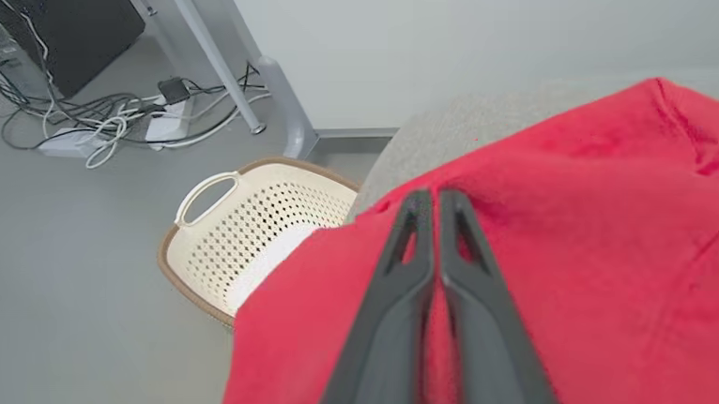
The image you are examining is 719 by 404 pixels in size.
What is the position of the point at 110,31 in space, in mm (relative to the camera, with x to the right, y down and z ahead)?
(-917, -639, 1854)

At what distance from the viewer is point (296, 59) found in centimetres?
80.4

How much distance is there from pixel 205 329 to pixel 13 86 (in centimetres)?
139.8

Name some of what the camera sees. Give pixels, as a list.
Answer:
- garment [692,280]

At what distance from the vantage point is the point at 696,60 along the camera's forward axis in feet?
1.74

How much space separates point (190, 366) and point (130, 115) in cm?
86.8

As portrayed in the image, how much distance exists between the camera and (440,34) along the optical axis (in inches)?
26.06

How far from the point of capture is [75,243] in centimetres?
110.1

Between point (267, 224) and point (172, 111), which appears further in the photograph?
point (172, 111)

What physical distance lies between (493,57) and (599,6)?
0.17 metres

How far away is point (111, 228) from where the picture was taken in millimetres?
1094

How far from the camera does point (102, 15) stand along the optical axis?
1.81 meters

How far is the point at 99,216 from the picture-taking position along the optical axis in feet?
3.75

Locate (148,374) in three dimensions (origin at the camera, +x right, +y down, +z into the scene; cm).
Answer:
(-31.4, 26.1, 78.4)

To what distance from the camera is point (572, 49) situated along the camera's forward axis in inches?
23.44

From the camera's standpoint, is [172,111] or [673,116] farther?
[172,111]

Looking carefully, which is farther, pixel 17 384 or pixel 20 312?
pixel 20 312

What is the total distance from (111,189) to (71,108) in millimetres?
610
